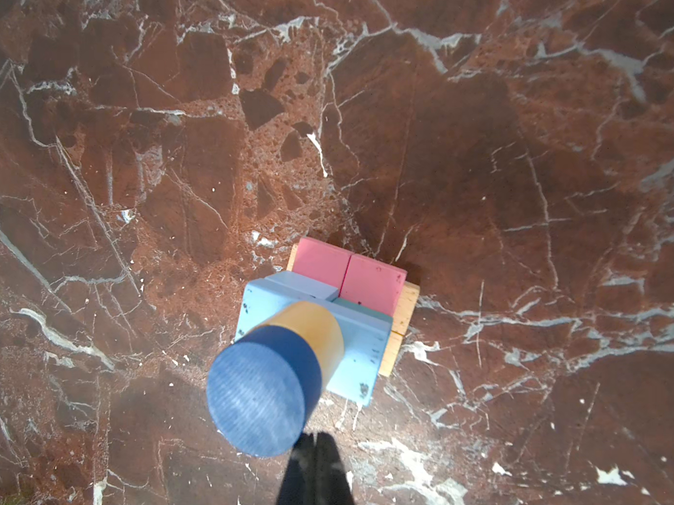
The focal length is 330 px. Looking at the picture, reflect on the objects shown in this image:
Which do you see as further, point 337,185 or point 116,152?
point 116,152

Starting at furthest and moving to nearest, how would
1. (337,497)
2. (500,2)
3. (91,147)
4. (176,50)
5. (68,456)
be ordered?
(68,456) → (91,147) → (176,50) → (500,2) → (337,497)

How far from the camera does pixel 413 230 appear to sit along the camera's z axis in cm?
19.0

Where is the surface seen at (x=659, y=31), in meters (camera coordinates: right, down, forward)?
(0.143, -0.092, 0.162)

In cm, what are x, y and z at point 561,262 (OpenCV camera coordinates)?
(11.2, 0.5, 17.5)

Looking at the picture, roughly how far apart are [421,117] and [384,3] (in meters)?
0.063

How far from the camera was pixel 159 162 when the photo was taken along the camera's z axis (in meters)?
0.227

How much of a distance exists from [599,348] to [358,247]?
0.129 metres

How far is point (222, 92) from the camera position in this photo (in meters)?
0.213

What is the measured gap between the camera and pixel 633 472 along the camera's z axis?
0.566 ft

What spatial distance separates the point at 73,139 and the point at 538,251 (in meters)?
0.328

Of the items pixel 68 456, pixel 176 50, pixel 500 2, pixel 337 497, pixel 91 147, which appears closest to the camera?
pixel 337 497

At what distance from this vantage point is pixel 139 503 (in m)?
0.250

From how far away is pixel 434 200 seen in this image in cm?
18.7

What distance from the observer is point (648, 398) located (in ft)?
0.557

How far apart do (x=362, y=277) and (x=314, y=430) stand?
0.109 metres

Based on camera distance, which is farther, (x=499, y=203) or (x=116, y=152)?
(x=116, y=152)

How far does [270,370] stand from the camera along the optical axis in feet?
0.273

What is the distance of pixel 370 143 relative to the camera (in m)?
0.193

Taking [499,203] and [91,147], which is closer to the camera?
[499,203]

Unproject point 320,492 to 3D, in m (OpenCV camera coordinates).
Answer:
(-0.004, 0.048, 0.069)

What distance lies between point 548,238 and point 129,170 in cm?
27.2

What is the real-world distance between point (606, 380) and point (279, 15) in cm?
25.9
